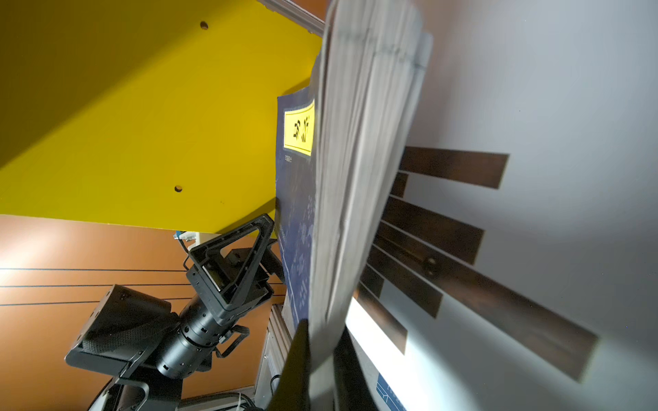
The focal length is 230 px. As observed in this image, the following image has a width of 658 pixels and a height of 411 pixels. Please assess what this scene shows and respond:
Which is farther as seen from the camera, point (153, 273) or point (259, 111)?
point (153, 273)

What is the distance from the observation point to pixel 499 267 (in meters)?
0.07

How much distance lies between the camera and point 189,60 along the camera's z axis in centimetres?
18.8

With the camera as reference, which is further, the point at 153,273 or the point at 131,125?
the point at 153,273

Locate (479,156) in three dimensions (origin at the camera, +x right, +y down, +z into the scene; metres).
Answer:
(0.057, -0.015, 0.083)

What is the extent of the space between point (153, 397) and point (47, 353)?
1.684 ft

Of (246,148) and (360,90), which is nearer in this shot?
(360,90)

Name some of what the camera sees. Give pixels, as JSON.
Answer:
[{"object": "white book", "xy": [356, 164]}]

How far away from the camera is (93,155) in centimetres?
17.4

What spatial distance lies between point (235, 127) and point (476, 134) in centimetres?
19.1

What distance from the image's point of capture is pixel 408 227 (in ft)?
0.35

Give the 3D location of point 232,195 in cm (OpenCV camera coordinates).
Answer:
(-8.6, -0.4, 22.5)

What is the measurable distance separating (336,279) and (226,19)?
0.22 m

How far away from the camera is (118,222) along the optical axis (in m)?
0.19

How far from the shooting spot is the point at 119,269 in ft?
1.73

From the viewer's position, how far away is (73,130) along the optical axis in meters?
0.17

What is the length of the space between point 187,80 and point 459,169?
0.21 meters

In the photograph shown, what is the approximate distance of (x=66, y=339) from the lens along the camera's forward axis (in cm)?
51.2
